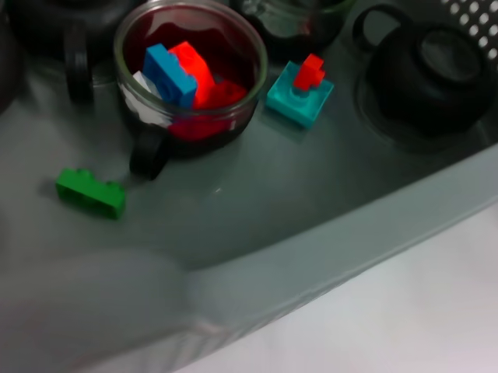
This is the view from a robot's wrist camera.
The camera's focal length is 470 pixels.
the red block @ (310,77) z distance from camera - 11 in
